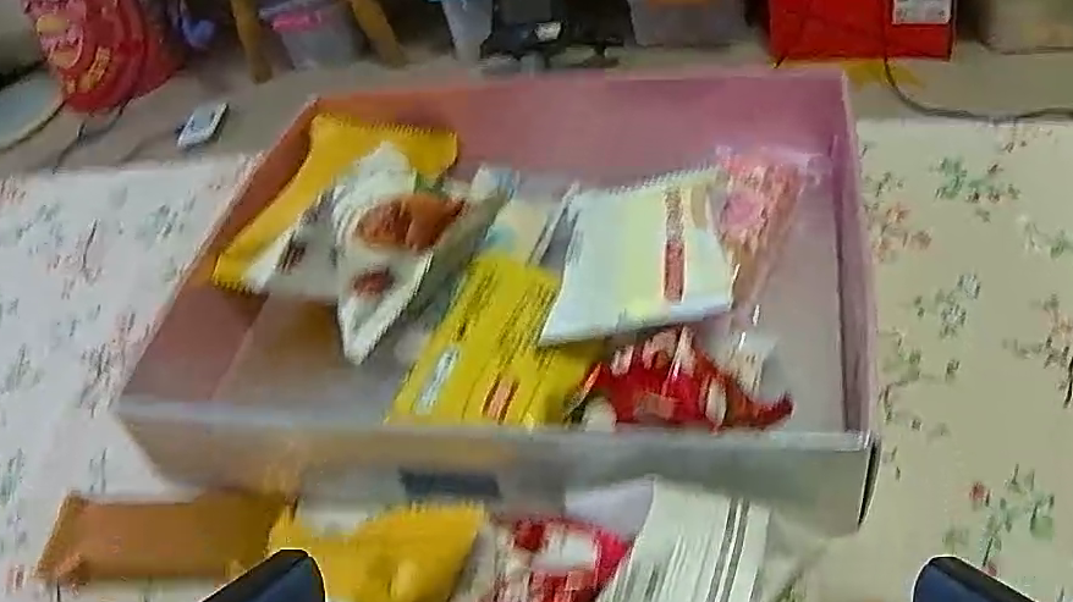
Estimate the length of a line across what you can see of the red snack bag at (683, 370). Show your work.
Real size ≈ 2.9 cm
Edge pixels: (682, 426), (684, 328)
Apparent size = √((684 - 682)² + (426 - 328)²) = 98 px
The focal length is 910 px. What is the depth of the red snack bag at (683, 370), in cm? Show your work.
Distance = focal length · real size / apparent size = 910 · 2.9 / 98 = 26.9 cm
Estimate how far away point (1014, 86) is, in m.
0.992
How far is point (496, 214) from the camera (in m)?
0.323
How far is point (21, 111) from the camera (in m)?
1.340
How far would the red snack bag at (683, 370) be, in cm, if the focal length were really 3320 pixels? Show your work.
Distance = focal length · real size / apparent size = 3320 · 2.9 / 98 = 98.2 cm
